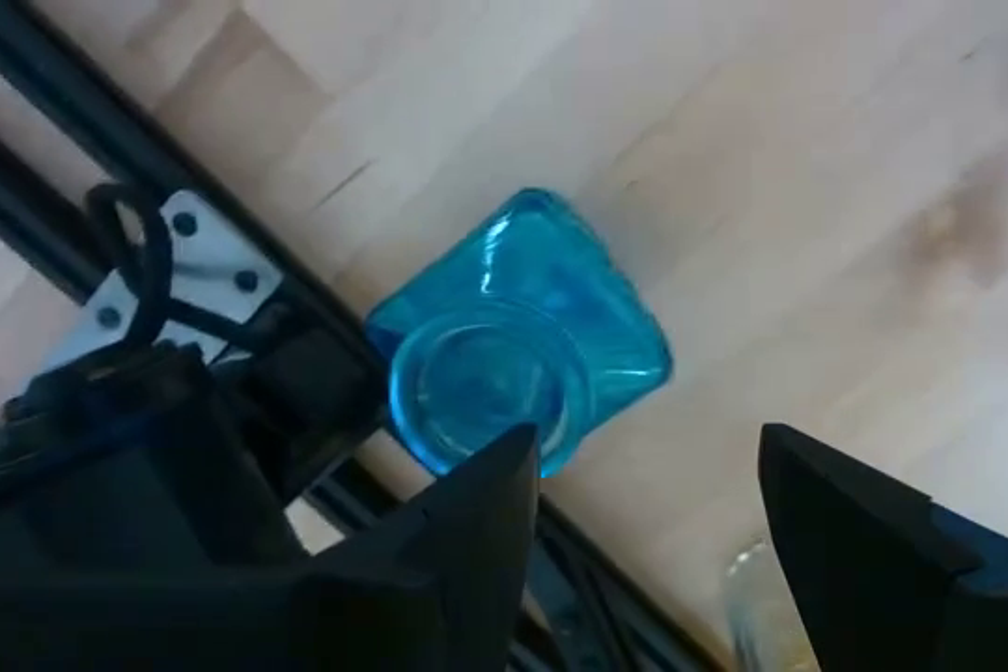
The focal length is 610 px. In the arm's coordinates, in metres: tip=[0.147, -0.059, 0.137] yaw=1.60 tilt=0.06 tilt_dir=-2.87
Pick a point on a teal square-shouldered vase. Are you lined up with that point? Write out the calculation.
Teal square-shouldered vase: pixel (512, 355)
Spot straight below the gripper: (633, 357)
Offset right in the picture ≈ -0.030 m
Offset up in the picture ≈ 0.006 m
Picture right, in the arm's axes = (cos(yaw), sin(yaw)) = (cos(1.60), sin(1.60)) = (-0.029, 1.000)
Picture up, in the arm's axes = (-sin(yaw), cos(yaw)) = (-1.000, -0.029)
Move = offset right × picture right + offset up × picture up = -0.030 × (-0.029, 1.000) + 0.006 × (-1.000, -0.029) = (-0.005, -0.030) m
Target = tip + move = (0.147, -0.059) + (-0.005, -0.030) = (0.142, -0.089) m
Length of the move = √((-0.005)² + (-0.030)²) = 0.030 m
Lined up (within 0.02 m)? 0.030 ≥ 0.02, so no
